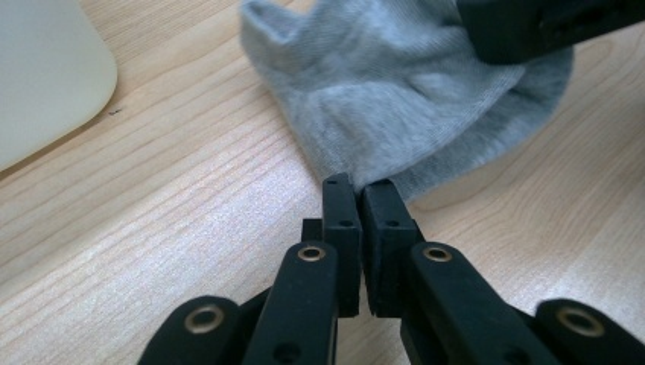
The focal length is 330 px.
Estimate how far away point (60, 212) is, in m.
0.115
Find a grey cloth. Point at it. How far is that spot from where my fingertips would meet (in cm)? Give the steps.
Where the fingertips would meet: at (350, 204), depth ~ 11.4 cm
Grey cloth: at (403, 111), depth ~ 9.7 cm
Forward = object depth - fingertip depth = 9.7 - 11.4 = -1.7 cm
Right of the fingertips ~ 1.4 cm
Down from the fingertips ~ -2.8 cm
Total distance = sqrt(forward**2 + right**2 + down**2) = sqrt((-1.7)**2 + 1.4**2 + (-2.8)**2) = 3.6 cm
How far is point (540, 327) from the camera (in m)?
0.053
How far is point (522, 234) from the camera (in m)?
0.111
